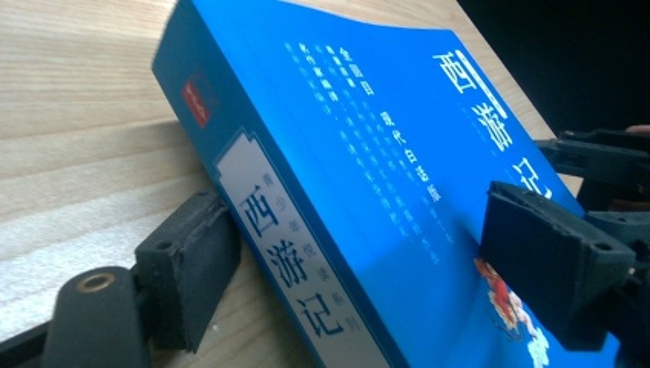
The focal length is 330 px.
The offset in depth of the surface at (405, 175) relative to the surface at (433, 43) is -7.9 cm.
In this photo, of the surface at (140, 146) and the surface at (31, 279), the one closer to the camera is the surface at (31, 279).
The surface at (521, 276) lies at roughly 7.4 cm from the camera.
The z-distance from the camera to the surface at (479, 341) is 7.1 cm.
